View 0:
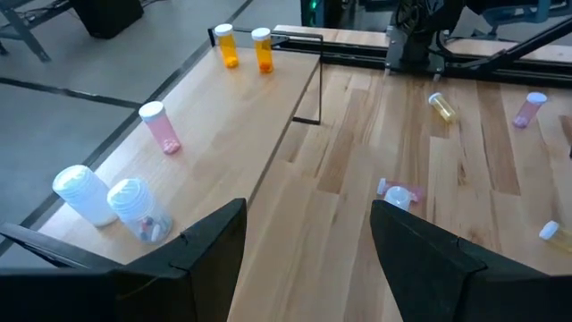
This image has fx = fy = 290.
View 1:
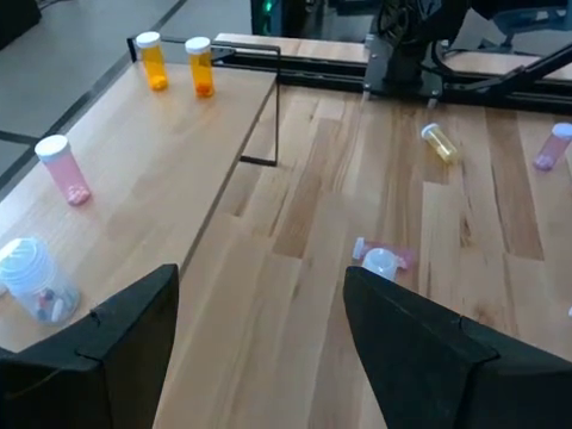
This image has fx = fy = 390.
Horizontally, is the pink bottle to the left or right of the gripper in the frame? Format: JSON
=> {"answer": "left"}
